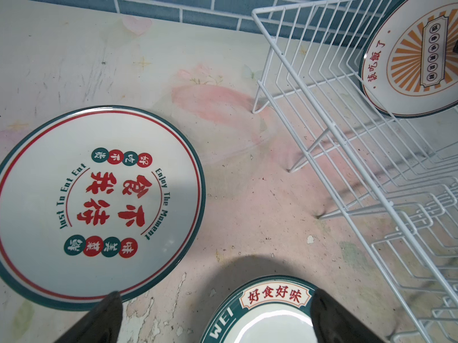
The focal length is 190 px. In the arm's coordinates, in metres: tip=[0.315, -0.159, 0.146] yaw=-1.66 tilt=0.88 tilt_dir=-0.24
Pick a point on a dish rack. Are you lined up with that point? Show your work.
Dish rack: pixel (399, 174)
Spot straight below the gripper: (190, 286)
Gap right in the image ≈ 0.347 m
Gap up in the image ≈ 0.159 m
Image right, in the arm's axes = (cos(yaw), sin(yaw)) = (cos(-1.66), sin(-1.66)) = (-0.089, -0.996)
Image up, in the arm's axes = (-sin(yaw), cos(yaw)) = (0.996, -0.089)
Move = gap right × image right + gap up × image up = 0.347 × (-0.089, -0.996) + 0.159 × (0.996, -0.089) = (0.127, -0.360) m
Goal = tip + move = (0.315, -0.159) + (0.127, -0.360) = (0.442, -0.519) m
Distance to move = √(0.127² + (-0.360)²) = 0.382 m
Lined up (within 0.02 m)? 0.382 ≥ 0.02, so no
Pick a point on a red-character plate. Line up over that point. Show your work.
Red-character plate: pixel (92, 215)
Spot straight below the gripper: (190, 286)
Gap right in the image ≈ -0.108 m
Gap up in the image ≈ 0.066 m
Image right, in the arm's axes = (cos(yaw), sin(yaw)) = (cos(-1.66), sin(-1.66)) = (-0.089, -0.996)
Image up, in the arm's axes = (-sin(yaw), cos(yaw)) = (0.996, -0.089)
Move = gap right × image right + gap up × image up = -0.108 × (-0.089, -0.996) + 0.066 × (0.996, -0.089) = (0.075, 0.102) m
Goal = tip + move = (0.315, -0.159) + (0.075, 0.102) = (0.390, -0.057) m
Distance to move = √(0.075² + 0.102²) = 0.127 m
Lined up before the move (within 0.02 m)? 0.127 ≥ 0.02, so no
